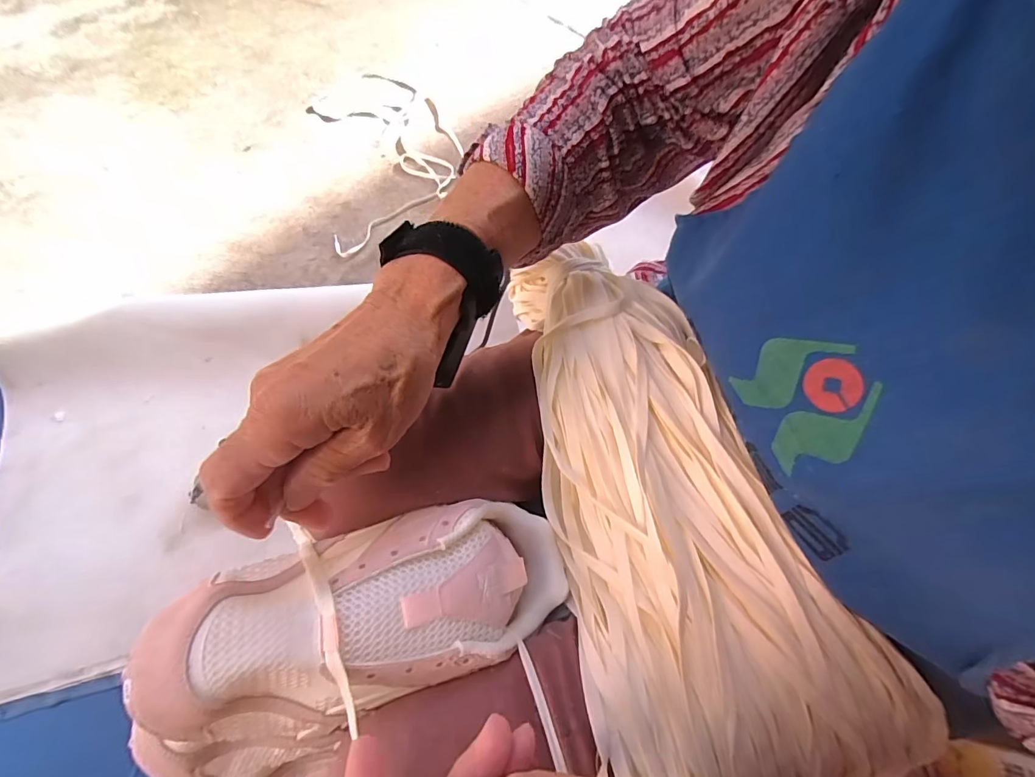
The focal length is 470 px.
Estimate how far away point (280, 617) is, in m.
0.23
